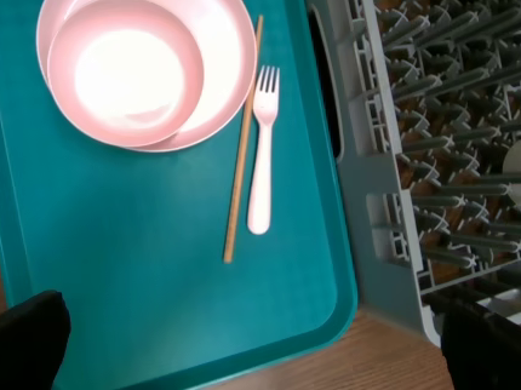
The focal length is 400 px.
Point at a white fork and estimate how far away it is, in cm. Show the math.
Location: (268, 85)
Edges: (258, 234), (268, 67)
Apparent size = sqrt((268 - 258)^2 + (234 - 67)^2) = 167 px
Real size ≈ 16.2 cm
Distance = focal length * real size / apparent size = 400 * 16.2 / 167 = 38.8 cm
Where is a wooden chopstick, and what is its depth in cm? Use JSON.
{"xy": [259, 28], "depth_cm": 38.7}
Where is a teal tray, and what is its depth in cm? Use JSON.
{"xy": [187, 321], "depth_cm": 35.9}
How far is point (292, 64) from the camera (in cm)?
39.5
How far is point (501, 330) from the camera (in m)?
0.075
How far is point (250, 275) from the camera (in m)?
0.376
